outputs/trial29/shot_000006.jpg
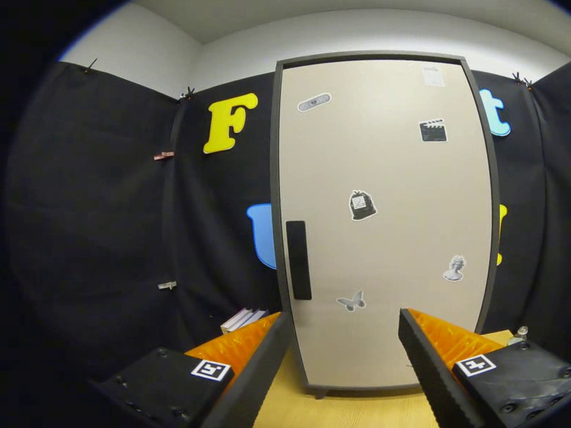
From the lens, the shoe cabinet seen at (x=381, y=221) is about 0.332 m away.
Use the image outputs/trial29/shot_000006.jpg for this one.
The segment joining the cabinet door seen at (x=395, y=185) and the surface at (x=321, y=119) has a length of 0.175 m.
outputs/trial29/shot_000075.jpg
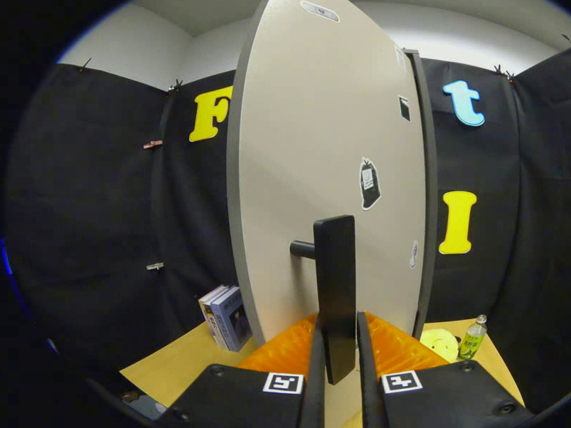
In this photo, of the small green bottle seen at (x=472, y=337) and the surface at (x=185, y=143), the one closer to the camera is the small green bottle seen at (x=472, y=337).
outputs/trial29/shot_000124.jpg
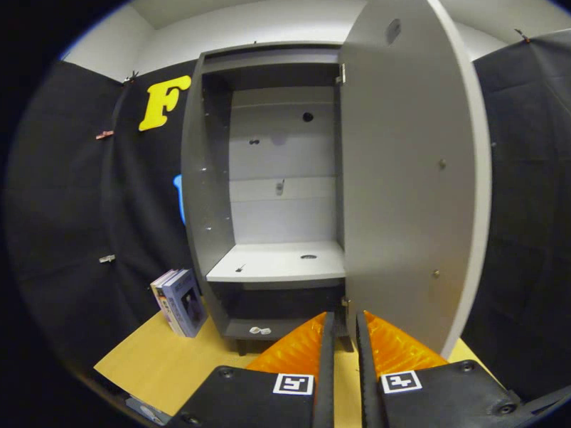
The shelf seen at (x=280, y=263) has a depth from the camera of 0.568 m.
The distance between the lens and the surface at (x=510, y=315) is 0.506 m.
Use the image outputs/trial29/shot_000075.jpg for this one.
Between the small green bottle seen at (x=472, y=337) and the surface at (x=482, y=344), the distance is 0.319 m.
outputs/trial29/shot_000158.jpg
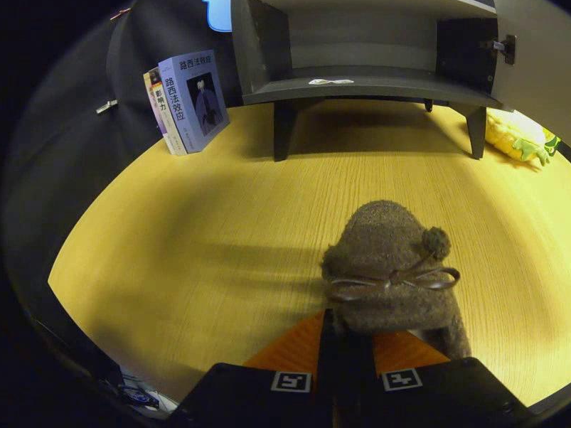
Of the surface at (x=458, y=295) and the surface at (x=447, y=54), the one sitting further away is the surface at (x=447, y=54).
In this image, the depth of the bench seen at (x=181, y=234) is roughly 0.265 m.
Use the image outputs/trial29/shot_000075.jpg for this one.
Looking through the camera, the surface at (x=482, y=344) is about 0.439 m away.
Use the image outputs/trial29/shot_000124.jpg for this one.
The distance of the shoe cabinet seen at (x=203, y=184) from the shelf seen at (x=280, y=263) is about 0.288 m.
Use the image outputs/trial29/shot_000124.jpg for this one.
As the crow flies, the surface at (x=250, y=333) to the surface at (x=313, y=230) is 0.417 m.
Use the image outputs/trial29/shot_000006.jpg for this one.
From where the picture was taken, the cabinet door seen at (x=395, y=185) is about 0.321 m away.
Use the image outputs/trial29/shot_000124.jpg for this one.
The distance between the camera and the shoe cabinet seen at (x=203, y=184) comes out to 0.539 m.
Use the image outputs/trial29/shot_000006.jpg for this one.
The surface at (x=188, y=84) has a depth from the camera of 1.098 m.
